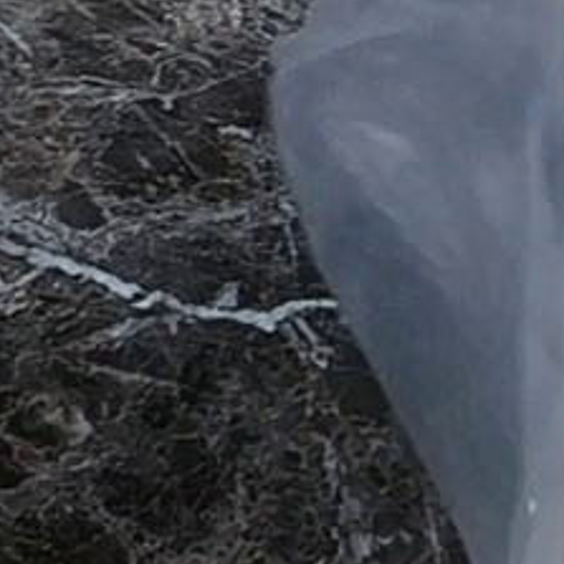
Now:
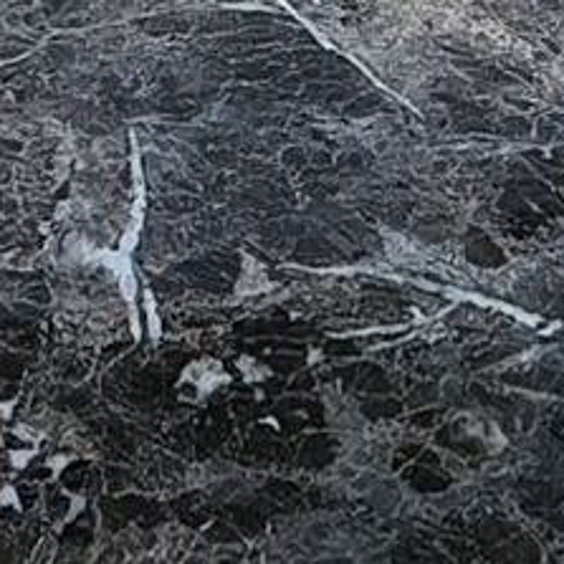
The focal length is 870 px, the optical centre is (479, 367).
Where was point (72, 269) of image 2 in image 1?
out of view
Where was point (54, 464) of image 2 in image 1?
out of view
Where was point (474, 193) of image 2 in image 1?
[76, 144]
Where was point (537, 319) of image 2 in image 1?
[134, 290]
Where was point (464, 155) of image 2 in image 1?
[71, 100]
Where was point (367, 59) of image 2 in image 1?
out of view
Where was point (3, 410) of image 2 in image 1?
out of view
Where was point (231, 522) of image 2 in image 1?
out of view
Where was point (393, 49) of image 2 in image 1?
out of view
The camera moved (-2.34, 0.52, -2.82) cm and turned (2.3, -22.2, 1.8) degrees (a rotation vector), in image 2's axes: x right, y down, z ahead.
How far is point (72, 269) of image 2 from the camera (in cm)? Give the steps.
Same point in image 1: out of view, so can't triangulate
Estimated depth ≈ 22.2 cm
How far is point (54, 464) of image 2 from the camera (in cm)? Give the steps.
Same point in image 1: out of view, so can't triangulate
Estimated depth ≈ 20.3 cm
